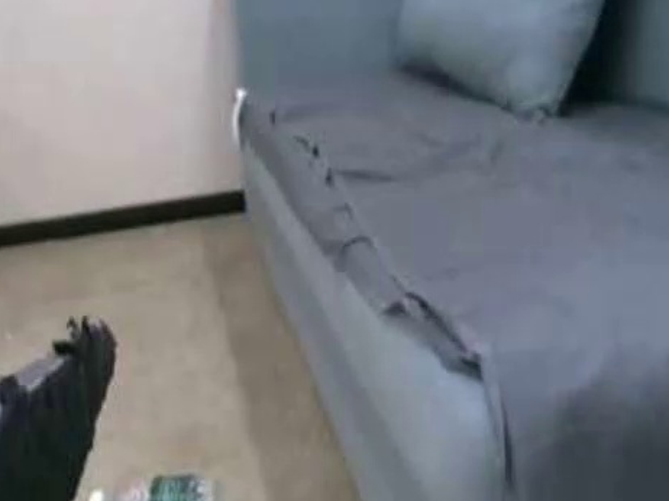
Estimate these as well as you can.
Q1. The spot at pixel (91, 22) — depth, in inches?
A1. 71.0

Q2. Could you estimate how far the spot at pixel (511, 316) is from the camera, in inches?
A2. 24.1

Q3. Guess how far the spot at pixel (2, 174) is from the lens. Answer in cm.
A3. 181.1

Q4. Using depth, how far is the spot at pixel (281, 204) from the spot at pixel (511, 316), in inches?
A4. 24.9

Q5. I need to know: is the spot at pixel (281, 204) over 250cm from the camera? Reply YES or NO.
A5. NO

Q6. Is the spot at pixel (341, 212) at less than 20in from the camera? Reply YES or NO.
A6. NO

